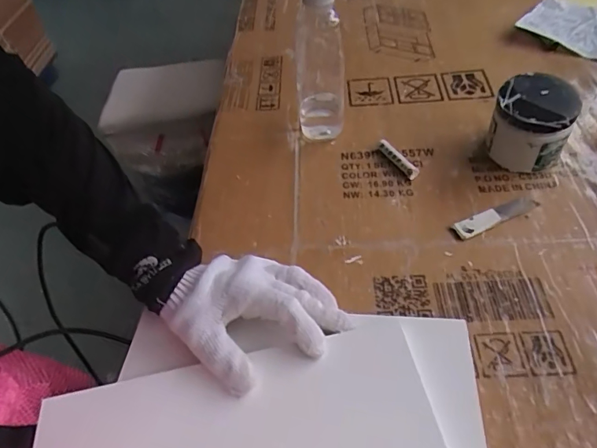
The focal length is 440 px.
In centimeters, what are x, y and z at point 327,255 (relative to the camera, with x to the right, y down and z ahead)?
(2.9, 3.1, 44.1)

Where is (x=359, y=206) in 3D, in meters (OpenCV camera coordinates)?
(0.066, -0.019, 0.475)

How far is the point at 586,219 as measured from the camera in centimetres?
43.0

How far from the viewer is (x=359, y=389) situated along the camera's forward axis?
13.71 inches

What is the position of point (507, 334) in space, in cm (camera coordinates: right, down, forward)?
(18.1, 9.5, 37.7)

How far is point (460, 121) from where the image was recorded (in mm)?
512

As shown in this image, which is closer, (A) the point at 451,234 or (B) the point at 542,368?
(B) the point at 542,368

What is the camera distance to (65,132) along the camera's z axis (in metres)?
0.35

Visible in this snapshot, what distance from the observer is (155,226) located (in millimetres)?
380

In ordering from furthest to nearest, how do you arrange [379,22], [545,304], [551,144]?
[379,22] → [551,144] → [545,304]

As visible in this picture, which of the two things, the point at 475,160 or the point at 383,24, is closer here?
the point at 475,160

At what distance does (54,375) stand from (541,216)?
0.51 metres

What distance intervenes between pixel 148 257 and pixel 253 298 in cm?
9.2

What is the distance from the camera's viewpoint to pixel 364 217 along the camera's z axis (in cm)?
46.6

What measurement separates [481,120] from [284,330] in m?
0.34

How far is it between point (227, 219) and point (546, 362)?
1.091 feet

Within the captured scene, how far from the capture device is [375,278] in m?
0.42

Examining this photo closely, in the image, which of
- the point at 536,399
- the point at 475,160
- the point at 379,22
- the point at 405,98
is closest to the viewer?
the point at 536,399

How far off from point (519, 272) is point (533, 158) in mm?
132

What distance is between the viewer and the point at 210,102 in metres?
0.93

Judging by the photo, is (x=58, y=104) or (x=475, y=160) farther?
(x=475, y=160)

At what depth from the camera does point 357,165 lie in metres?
0.51

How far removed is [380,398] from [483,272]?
160 millimetres
